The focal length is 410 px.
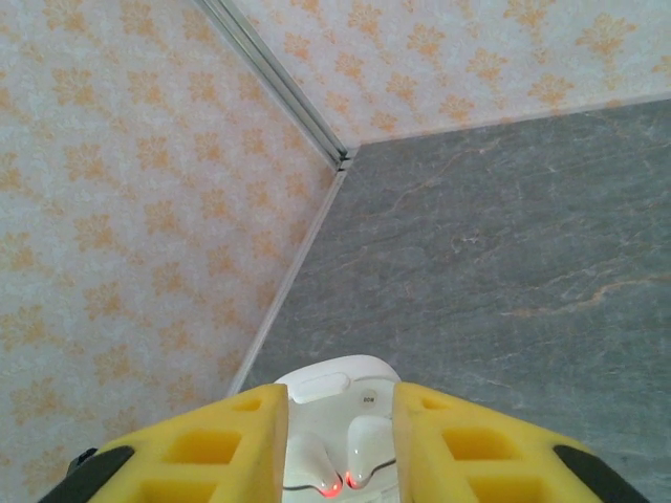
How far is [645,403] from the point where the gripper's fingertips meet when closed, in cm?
38.1

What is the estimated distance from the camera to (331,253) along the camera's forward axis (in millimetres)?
692

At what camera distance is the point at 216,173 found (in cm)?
69.2

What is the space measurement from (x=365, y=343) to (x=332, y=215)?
276 mm

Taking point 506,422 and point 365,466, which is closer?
point 506,422

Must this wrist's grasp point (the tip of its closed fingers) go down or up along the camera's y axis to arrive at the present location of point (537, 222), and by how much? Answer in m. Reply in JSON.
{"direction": "up", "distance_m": 0.067}

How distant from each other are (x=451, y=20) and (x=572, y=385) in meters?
0.47

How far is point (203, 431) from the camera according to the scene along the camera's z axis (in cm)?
7.0

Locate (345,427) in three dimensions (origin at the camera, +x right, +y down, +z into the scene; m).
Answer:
(0.002, 0.056, 0.128)

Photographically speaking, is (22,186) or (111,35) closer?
(22,186)

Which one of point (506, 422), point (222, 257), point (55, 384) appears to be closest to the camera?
point (506, 422)

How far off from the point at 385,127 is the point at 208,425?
29.75 inches

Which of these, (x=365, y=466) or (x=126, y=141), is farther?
(x=126, y=141)

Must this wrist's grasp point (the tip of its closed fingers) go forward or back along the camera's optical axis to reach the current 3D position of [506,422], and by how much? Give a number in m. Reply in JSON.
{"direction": "back", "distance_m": 0.022}

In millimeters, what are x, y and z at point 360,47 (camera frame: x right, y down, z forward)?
(32, -316, 643)

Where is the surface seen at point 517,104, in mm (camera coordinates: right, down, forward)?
(266, -215, 610)

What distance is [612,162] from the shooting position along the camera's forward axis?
49.3 centimetres

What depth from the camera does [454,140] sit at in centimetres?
67.6

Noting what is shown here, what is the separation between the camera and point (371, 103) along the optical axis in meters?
0.73

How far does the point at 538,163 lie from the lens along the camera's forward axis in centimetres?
55.5

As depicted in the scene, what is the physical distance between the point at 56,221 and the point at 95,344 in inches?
6.89

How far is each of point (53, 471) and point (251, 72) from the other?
0.67 metres

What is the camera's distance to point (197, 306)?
67.7cm

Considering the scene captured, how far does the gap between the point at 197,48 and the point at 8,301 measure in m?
0.45

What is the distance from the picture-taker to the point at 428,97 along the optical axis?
2.199 feet

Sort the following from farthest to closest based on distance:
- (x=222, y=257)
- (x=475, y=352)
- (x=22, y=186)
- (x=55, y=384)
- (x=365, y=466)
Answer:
(x=222, y=257), (x=55, y=384), (x=22, y=186), (x=475, y=352), (x=365, y=466)

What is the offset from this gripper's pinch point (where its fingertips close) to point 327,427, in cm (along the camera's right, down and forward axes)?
(-0.4, 2.0, 3.4)
